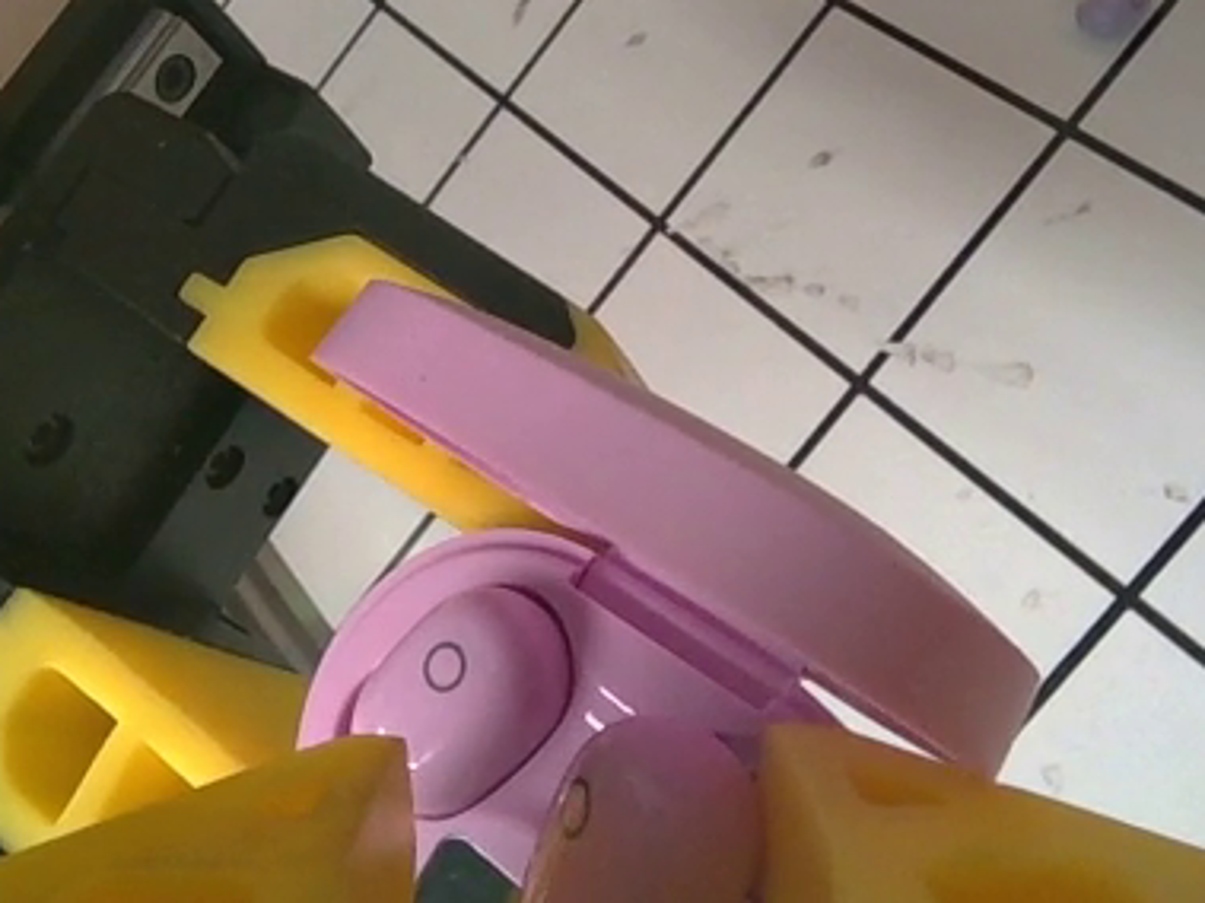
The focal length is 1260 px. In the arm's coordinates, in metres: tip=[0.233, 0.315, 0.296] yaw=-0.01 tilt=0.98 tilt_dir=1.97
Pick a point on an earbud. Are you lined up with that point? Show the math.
Earbud: at (475, 685)
Going straight down, the gripper lands at: (589, 794)
Gap right in the picture: about -0.012 m
Gap up in the picture: about 0.009 m
Picture right, in the arm's axes = (cos(yaw), sin(yaw)) = (cos(-0.01), sin(-0.01)) = (1.000, -0.010)
Picture up, in the arm's axes = (-sin(yaw), cos(yaw)) = (0.010, 1.000)
Move = gap right * picture right + gap up * picture up = -0.012 * (1.000, -0.010) + 0.009 * (0.010, 1.000) = (-0.012, 0.009) m
Target = tip + move = (0.233, 0.315) + (-0.012, 0.009) = (0.221, 0.324) m
Distance to move = sqrt((-0.012)^2 + 0.009^2) = 0.015 m
Lined up (within 0.02 m)? 0.015 < 0.02, so yes
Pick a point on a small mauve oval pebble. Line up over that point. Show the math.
Small mauve oval pebble: at (1117, 7)
Going straight down, the gripper lands at: (589, 794)
Gap right in the picture: about 0.034 m
Gap up in the picture: about 0.228 m
Picture right, in the arm's axes = (cos(yaw), sin(yaw)) = (cos(-0.01), sin(-0.01)) = (1.000, -0.010)
Picture up, in the arm's axes = (-sin(yaw), cos(yaw)) = (0.010, 1.000)
Move = gap right * picture right + gap up * picture up = 0.034 * (1.000, -0.010) + 0.228 * (0.010, 1.000) = (0.036, 0.228) m
Target = tip + move = (0.233, 0.315) + (0.036, 0.228) = (0.269, 0.543) m
Distance to move = sqrt(0.036^2 + 0.228^2) = 0.231 m
Already lined up (within 0.02 m)? 0.231 >= 0.02, so no
